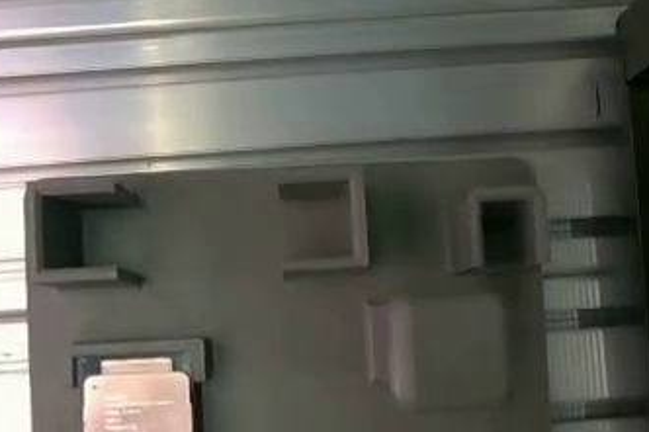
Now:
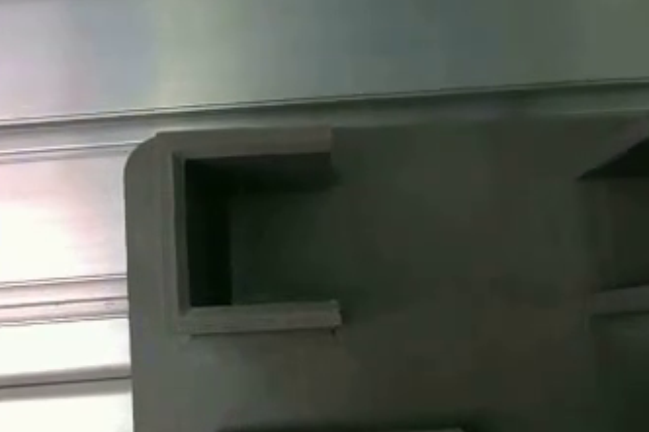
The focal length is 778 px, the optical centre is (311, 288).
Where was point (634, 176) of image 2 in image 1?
[308, 198]
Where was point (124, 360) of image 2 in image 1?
[23, 305]
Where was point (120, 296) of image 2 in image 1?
[21, 268]
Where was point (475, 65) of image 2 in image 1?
[225, 134]
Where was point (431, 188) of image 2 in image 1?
[193, 206]
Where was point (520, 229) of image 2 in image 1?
[243, 229]
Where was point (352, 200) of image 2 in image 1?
[149, 213]
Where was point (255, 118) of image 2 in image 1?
[98, 166]
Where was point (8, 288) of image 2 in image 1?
out of view
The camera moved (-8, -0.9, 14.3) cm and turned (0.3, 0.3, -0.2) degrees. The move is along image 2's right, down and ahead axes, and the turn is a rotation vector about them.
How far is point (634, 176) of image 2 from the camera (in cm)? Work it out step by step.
In image 1: (308, 198)
Lens distortion: small
With the camera's turn undone = (308, 198) rotated by (-0.3, -0.3, 0.2) degrees = (304, 202)
Disparity in x = 304 - 634 = -330 px
Pixels from centre = 304 - 311 = -7 px
Depth = (focal length * move right - pixels from centre * move ahead) / disparity = (778 * (-8) - (-7) * 14.3) / (-330) = (-6224 - (-100.1)) / (-330) = -6123.9 / (-330) = 18.6 cm
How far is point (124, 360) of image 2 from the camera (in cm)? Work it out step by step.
In image 1: (23, 305)
Lens distortion: small
With the camera's turn undone = (23, 305) rotated by (-0.3, -0.3, 0.2) degrees = (18, 308)
Disparity in x = 18 - 124 = -106 px
Pixels from centre = 18 - 311 = -293 px
Depth = (focal length * move right - pixels from centre * move ahead) / disparity = (778 * (-8) - (-293) * 14.3) / (-106) = (-6224 - (-4189.9)) / (-106) = -2034.1 / (-106) = 19.2 cm
